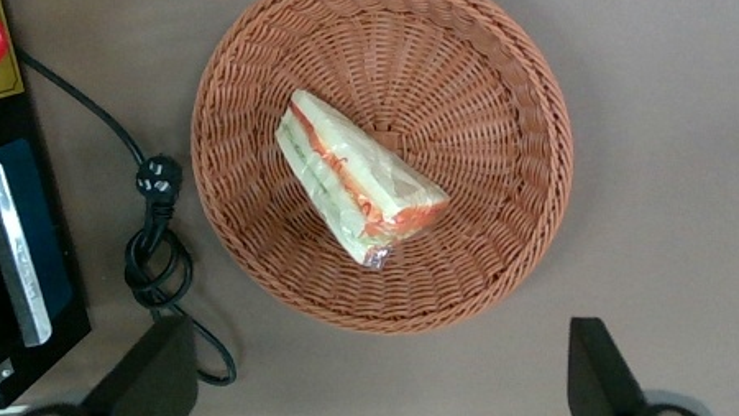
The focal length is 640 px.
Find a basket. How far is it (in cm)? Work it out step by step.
Position in the image: (486, 73)
Edge pixels: (191, 147), (572, 147)
Span in pixels = 572 - 191 = 381 px
Real span ≈ 29.4 cm
Depth = focal length · real span / span in pixels = 640 · 29.4 / 381 = 49.4 cm
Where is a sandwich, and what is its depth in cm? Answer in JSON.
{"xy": [357, 181], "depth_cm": 44.1}
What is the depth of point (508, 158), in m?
0.52
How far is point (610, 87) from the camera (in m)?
0.52
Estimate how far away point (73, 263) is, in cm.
58.5
